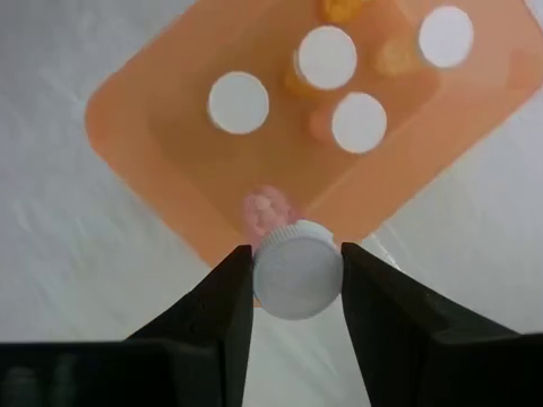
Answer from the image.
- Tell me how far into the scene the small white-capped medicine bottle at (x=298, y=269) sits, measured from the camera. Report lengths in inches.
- 4.0in
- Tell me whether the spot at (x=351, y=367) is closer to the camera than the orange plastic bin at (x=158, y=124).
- Nope
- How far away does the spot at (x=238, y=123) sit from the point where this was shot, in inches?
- 6.3in
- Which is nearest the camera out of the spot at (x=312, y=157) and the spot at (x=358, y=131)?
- The spot at (x=358, y=131)
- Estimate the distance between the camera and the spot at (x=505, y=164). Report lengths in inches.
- 9.9in
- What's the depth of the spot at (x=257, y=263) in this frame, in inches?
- 3.9in
